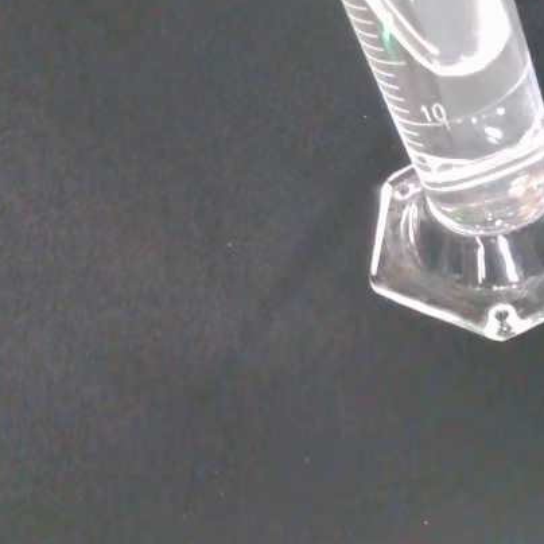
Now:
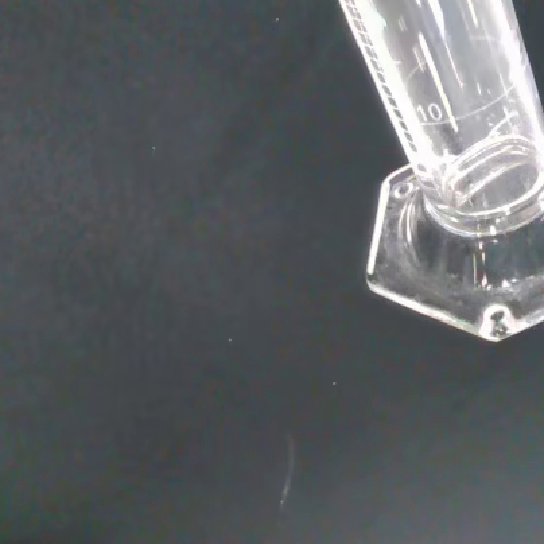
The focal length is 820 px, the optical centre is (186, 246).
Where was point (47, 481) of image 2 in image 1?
out of view
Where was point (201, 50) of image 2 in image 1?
[282, 145]
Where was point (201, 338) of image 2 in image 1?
[275, 456]
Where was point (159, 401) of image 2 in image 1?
[227, 525]
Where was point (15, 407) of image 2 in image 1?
[70, 516]
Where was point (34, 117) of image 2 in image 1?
[106, 206]
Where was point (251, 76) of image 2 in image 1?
[335, 173]
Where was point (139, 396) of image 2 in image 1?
[204, 516]
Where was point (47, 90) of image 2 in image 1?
[122, 179]
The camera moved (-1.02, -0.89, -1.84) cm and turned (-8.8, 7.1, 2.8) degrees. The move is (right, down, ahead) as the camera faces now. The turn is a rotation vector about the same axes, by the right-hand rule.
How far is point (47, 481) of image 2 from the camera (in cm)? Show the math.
Same point in image 1: out of view, so can't triangulate
Depth ~ 37.5 cm
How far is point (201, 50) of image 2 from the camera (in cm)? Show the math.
Same point in image 1: (282, 145)
Lens distortion: small
With the camera's turn undone = (282, 145) rotated by (8.8, -7.1, -2.8) degrees = (173, 12)
Shift in y = 12 - 50 = -38 px
Pixels from centre = 12 - 246 = -234 px
Depth = (focal length * move down - pixels from centre * move ahead) / shift = (820 * (-0.89) - (-234) * (-1.84)) / (-38) = (-729.8 - 430.56) / (-38) = -1160.36 / (-38) = 30.5 cm
